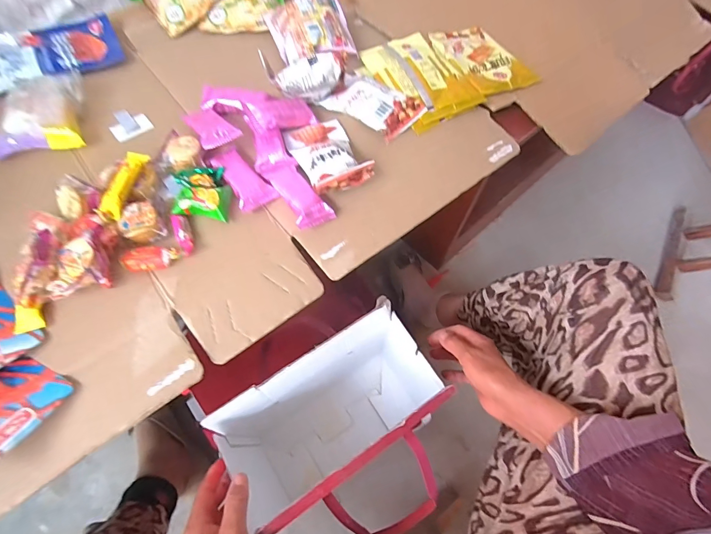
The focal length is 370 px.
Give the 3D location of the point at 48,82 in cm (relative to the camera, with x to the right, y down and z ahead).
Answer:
(-38.1, -22.9, 46.5)

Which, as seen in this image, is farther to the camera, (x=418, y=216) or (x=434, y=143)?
(x=434, y=143)

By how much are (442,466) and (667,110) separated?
1289 millimetres

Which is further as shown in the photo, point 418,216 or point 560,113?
point 560,113

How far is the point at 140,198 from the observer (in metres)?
0.415

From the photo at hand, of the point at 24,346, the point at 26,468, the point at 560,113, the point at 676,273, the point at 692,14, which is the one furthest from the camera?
the point at 676,273

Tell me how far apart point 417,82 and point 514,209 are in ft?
2.068

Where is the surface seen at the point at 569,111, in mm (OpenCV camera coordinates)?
(321, -234, 561)

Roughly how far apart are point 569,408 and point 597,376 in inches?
2.38

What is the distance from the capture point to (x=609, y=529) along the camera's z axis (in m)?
0.332

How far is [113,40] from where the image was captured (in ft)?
1.802

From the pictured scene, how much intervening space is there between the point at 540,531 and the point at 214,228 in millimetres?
460

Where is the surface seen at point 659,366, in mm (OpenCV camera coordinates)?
(314, 103, 387)

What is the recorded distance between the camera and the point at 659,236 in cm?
101.9

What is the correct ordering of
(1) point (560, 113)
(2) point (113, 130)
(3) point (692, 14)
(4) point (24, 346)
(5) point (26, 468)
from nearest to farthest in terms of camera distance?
1. (5) point (26, 468)
2. (4) point (24, 346)
3. (2) point (113, 130)
4. (1) point (560, 113)
5. (3) point (692, 14)

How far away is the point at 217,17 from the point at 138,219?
1.241 ft

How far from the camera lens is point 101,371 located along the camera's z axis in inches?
13.59

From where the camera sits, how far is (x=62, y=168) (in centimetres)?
44.5

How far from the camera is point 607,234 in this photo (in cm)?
102.1

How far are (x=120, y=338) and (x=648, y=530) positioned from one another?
1.608ft

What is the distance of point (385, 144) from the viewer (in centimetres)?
48.3

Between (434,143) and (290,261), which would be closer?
(290,261)

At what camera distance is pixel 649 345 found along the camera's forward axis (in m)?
0.392
